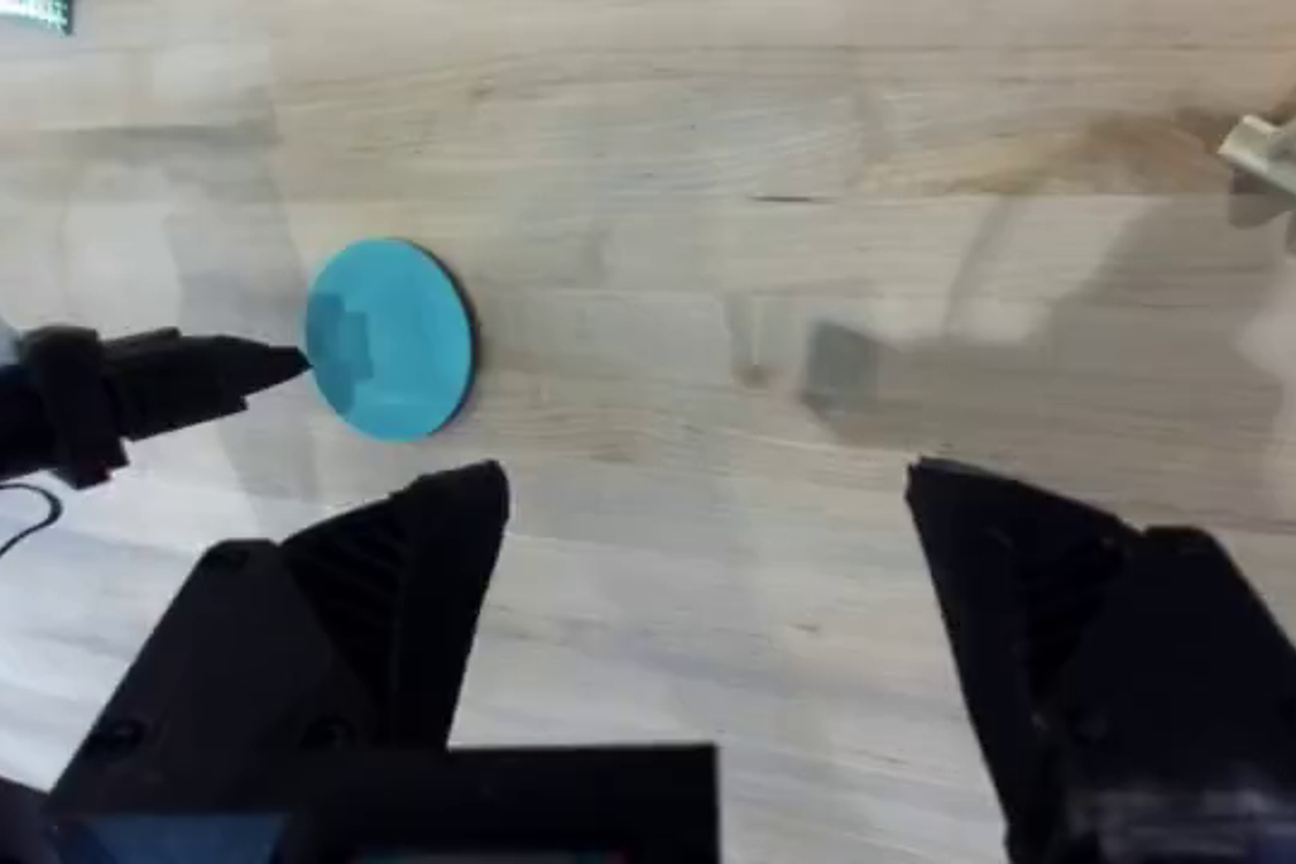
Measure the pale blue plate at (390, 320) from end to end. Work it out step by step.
Actual size ~ 11.3 cm
Endpoints: (390, 241), (390, 440)
Size in the image = 440 - 241 = 199 px
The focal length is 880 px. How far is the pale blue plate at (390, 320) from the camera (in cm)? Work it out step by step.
Distance from the camera = focal length * actual size / size in the image = 880 * 11.3 / 199 = 50.0 cm
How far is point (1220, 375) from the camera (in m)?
0.360
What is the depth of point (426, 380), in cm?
49.5
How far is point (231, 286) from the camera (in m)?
0.542
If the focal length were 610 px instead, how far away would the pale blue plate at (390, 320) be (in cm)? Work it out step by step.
Distance from the camera = focal length * actual size / size in the image = 610 * 11.3 / 199 = 34.6 cm
